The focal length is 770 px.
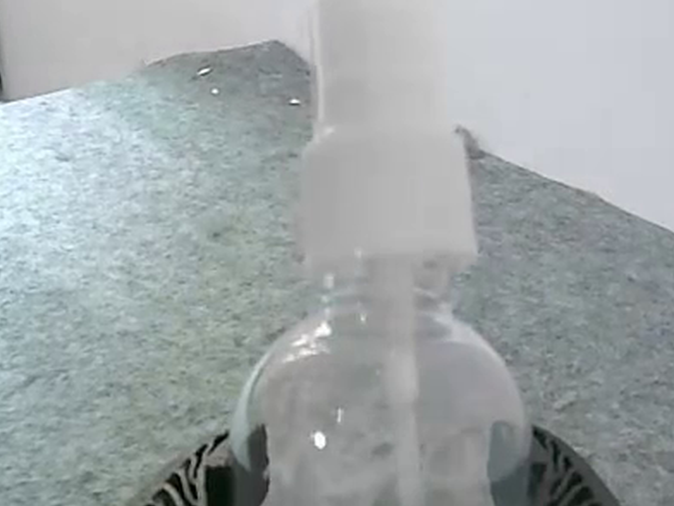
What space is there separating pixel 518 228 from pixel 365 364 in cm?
36.9

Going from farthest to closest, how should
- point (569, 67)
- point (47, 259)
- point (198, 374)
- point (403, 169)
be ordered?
point (569, 67) > point (47, 259) > point (198, 374) > point (403, 169)

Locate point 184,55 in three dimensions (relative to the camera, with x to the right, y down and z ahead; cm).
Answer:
(-12.9, -16.8, 69.1)

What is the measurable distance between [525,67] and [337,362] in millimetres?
448

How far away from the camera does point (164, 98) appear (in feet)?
2.029

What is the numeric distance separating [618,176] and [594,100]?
0.166 feet

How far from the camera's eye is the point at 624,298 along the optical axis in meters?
0.400

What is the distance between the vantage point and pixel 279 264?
42.2 cm

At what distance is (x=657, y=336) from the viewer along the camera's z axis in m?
0.371

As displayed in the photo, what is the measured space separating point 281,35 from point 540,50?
0.276 metres

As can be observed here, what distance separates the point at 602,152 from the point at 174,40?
508 mm

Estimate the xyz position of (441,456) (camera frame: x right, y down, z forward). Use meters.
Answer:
(0.014, 0.028, 0.105)

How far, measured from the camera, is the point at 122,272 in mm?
413

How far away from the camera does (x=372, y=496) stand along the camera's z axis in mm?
104

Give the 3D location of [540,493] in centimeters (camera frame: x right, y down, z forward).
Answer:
(2.8, 3.4, 10.5)

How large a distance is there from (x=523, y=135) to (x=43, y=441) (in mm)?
363

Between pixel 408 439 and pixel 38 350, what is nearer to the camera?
pixel 408 439

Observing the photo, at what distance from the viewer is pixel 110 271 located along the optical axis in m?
0.414

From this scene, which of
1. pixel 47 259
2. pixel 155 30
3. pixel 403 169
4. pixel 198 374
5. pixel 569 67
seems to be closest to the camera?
pixel 403 169

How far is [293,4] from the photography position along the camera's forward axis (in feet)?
2.219

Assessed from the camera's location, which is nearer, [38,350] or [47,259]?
[38,350]

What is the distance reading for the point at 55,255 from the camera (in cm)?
42.7
